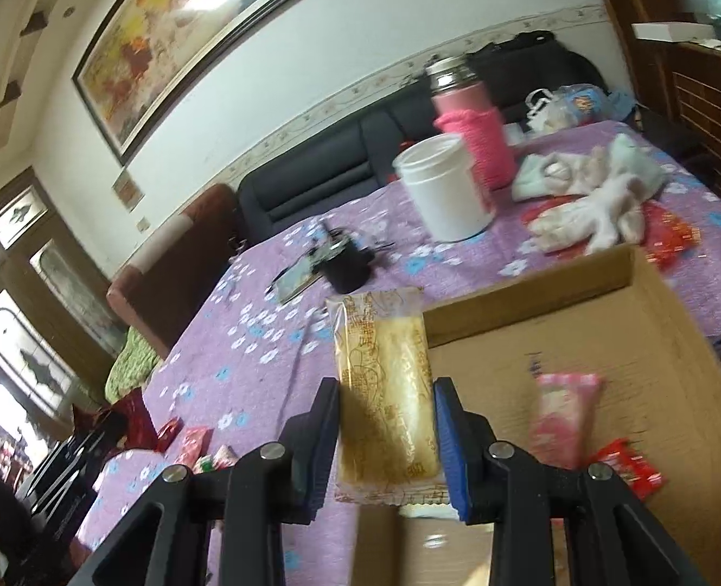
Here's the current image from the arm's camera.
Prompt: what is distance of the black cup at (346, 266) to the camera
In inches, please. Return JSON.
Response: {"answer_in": 15.5}

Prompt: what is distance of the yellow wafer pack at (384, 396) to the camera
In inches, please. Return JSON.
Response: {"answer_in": 4.4}

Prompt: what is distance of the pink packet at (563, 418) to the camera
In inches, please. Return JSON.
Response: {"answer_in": 5.8}

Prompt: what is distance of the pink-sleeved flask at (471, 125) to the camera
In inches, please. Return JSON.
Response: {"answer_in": 13.8}

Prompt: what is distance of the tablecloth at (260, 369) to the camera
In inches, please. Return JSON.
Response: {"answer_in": 15.1}

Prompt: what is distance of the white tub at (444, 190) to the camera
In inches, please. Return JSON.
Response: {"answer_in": 12.9}

